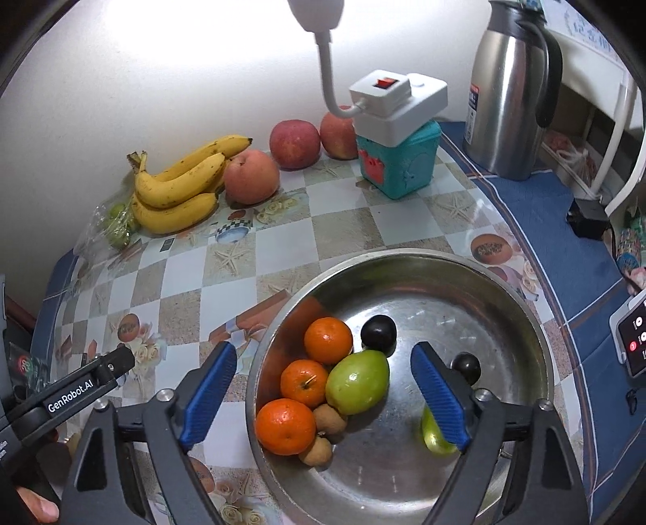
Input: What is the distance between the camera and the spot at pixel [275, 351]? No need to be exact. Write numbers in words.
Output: Eighteen centimetres.
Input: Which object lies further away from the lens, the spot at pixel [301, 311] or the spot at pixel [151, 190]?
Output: The spot at pixel [151, 190].
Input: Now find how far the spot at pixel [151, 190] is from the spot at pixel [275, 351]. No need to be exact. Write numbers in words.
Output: Thirty centimetres.
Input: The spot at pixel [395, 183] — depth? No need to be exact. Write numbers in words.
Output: Twenty-five centimetres.
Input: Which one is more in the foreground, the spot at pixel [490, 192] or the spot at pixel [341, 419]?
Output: The spot at pixel [341, 419].
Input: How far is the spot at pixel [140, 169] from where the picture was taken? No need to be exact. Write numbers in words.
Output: Twenty-nine centimetres.
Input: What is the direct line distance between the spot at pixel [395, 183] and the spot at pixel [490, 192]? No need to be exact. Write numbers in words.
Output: Fourteen centimetres.
